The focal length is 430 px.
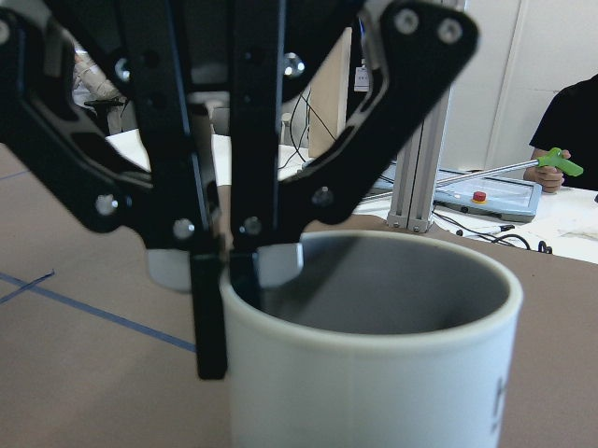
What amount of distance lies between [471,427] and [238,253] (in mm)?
78

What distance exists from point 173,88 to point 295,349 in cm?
7.1

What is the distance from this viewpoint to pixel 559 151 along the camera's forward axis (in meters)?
1.14

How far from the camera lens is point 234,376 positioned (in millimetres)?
128

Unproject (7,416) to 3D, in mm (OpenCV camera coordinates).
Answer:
(-250, 166, 366)

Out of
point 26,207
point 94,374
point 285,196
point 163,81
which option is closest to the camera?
point 163,81

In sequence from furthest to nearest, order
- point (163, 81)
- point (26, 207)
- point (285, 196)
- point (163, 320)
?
point (26, 207)
point (163, 320)
point (285, 196)
point (163, 81)

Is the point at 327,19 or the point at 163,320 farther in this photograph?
the point at 163,320

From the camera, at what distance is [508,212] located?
98.5 cm

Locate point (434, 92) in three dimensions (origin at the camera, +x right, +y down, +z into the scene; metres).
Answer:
(0.035, -0.034, 0.113)

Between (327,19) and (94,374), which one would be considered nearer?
(327,19)

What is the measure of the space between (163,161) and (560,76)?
2.52 metres

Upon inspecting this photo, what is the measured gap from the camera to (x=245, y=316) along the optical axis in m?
0.11

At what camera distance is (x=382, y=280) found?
172mm

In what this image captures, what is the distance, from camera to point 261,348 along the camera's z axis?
0.11 meters

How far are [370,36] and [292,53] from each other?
0.02m

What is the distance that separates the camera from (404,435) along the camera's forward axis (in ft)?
0.35

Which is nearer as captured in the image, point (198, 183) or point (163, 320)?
point (198, 183)

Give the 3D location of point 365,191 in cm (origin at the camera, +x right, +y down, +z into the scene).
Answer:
(1.9, -0.9, 12.5)

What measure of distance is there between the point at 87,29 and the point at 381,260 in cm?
12.3

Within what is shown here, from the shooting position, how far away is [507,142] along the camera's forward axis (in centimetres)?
233.0

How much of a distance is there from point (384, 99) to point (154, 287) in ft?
1.62

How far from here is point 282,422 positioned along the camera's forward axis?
4.51 inches
